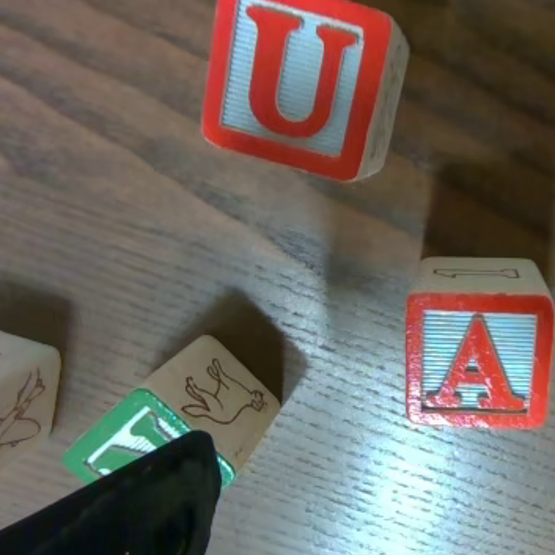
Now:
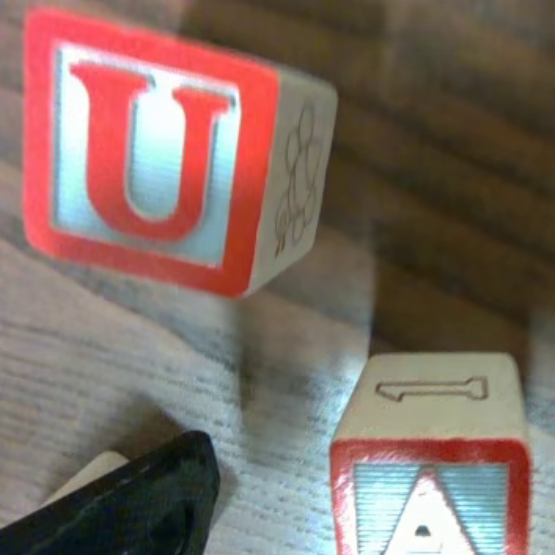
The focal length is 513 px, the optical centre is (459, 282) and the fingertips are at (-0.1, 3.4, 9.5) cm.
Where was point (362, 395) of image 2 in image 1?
[423, 274]
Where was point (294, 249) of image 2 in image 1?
[377, 161]
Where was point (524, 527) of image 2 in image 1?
[547, 368]
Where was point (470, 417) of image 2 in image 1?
[509, 284]
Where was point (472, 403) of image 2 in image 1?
[508, 279]
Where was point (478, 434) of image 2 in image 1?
[516, 291]
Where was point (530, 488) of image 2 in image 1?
[552, 336]
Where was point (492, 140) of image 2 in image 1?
[526, 88]
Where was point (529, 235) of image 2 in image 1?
[551, 164]
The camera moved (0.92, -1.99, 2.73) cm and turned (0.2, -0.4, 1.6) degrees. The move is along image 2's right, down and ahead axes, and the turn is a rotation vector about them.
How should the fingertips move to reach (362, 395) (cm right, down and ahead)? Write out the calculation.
Same point in image 1: (423, 274)
Lens distortion: small
Without the rotation = (423, 274) rotated by (-0.2, 0.4, -1.6) degrees = (426, 277)
Disparity in y = 277 - 395 = -118 px
Pixels from centre = 277 - 282 = -5 px
Depth = (focal length * move down - pixels from centre * move ahead) / disparity = (513 * (-1.99) - (-5) * 2.73) / (-118) = (-1020.87 - (-13.65)) / (-118) = -1007.22 / (-118) = 8.5 cm
Right of the camera = (x - centre x) * depth / focal length = (362 - 459) * 8.5 / 513 = -1.6 cm
Down from the camera = (y - centre y) * depth / focal length = (395 - 282) * 8.5 / 513 = 1.9 cm
Offset = (right, down, depth) - fingertips = (-1.6, 1.9, 8.5) - (-0.1, 3.4, 9.5) = (-1.5, -1.5, -1.0) cm
Between the fingers? maybe
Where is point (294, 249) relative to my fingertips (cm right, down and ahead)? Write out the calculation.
Same point in image 1: (377, 161)
Lens distortion: small
Without the rotation = (377, 161) rotated by (-0.2, 0.4, -1.6) degrees = (377, 165)
Disparity in y = 165 - 249 = -84 px
Pixels from centre = 165 - 282 = -117 px
Depth = (focal length * move down - pixels from centre * move ahead) / disparity = (513 * (-1.99) - (-117) * 2.73) / (-84) = (-1020.87 - (-319.41)) / (-84) = -701.46 / (-84) = 8.4 cm
Right of the camera = (x - centre x) * depth / focal length = (294 - 459) * 8.4 / 513 = -2.7 cm
Down from the camera = (y - centre y) * depth / focal length = (249 - 282) * 8.4 / 513 = -0.5 cm
Offset = (right, down, depth) - fingertips = (-2.7, -0.5, 8.4) - (-0.1, 3.4, 9.5) = (-2.6, -3.9, -1.1) cm
Between the fingers? no
